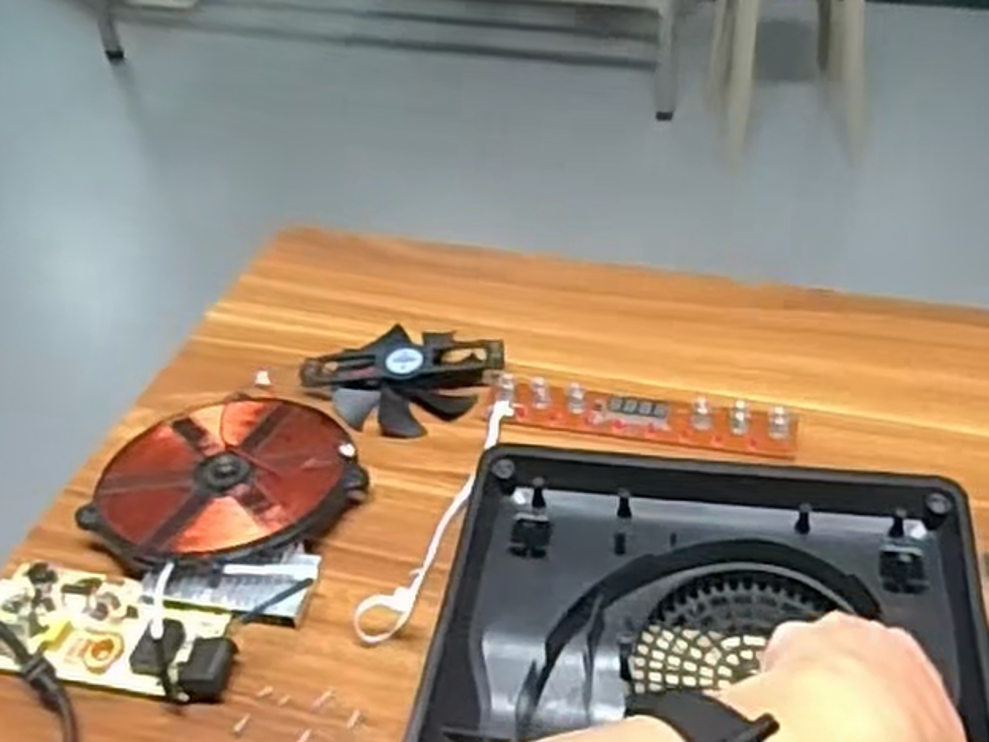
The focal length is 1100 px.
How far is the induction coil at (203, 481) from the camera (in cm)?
69.5
